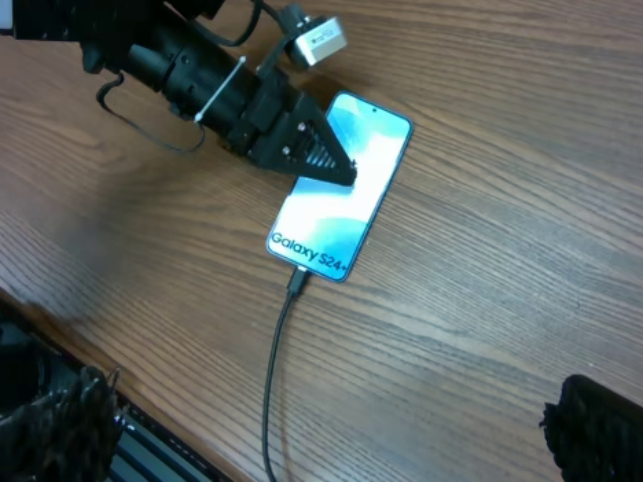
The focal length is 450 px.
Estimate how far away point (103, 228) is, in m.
0.475
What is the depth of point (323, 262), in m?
0.391
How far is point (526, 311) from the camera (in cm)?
35.3
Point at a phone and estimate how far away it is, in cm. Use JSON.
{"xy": [327, 212], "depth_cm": 40.1}
